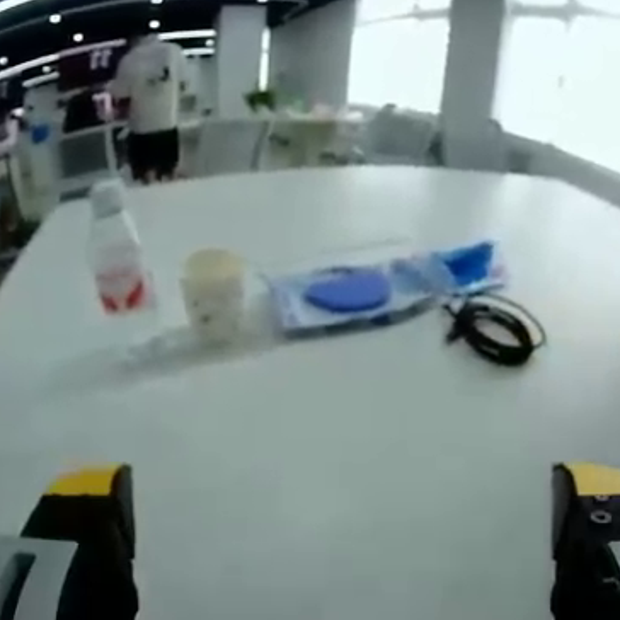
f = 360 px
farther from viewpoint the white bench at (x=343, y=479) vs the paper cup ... the paper cup
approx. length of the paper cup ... 9cm
